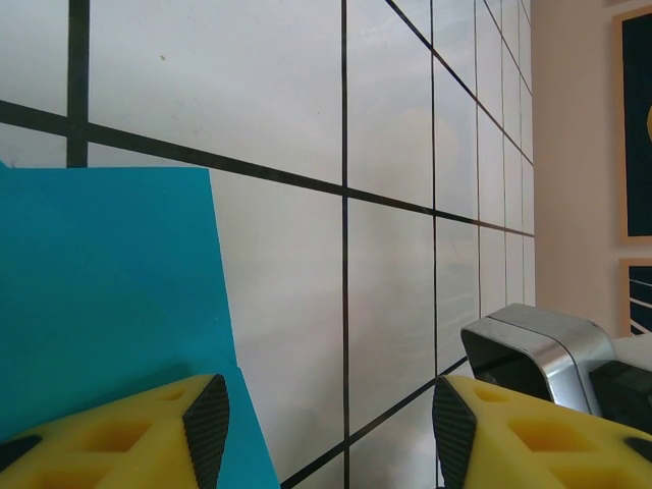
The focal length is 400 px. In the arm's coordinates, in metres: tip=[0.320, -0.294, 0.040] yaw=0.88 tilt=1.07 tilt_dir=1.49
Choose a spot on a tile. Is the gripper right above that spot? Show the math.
Tile: at (390, 239)
Going straight down, the gripper lands at: (244, 376)
Error right in the picture ≈ 0.099 m
Error up in the picture ≈ 0.044 m
Picture right, in the arm's axes = (cos(yaw), sin(yaw)) = (cos(0.88), sin(0.88)) = (0.637, 0.771)
Picture up, in the arm's axes = (-sin(yaw), cos(yaw)) = (-0.771, 0.637)
Move = error right × picture right + error up × picture up = 0.099 × (0.637, 0.771) + 0.044 × (-0.771, 0.637) = (0.029, 0.104) m
Goal = tip + move = (0.320, -0.294) + (0.029, 0.104) = (0.349, -0.190) m
Length of the move = √(0.029² + 0.104²) = 0.108 m
Lined up (within 0.02 m)? 0.108 ≥ 0.02, so no
